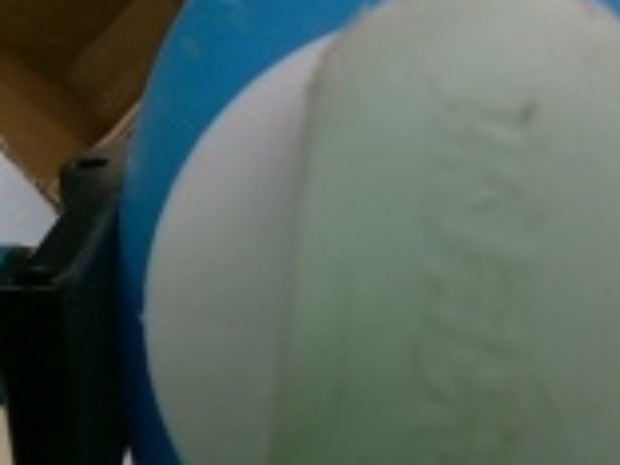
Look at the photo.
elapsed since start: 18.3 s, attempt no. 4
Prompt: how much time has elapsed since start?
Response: 18.3 s have elapsed since start.

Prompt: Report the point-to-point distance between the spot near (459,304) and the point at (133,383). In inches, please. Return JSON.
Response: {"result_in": 1.7}

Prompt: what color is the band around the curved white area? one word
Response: Blue

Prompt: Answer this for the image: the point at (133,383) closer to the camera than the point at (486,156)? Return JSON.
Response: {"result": false}

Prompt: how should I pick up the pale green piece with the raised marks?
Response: Grip it by its long sides with light, even pressure in case it's slippery.

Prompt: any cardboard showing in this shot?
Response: Yes, in the top left corner.

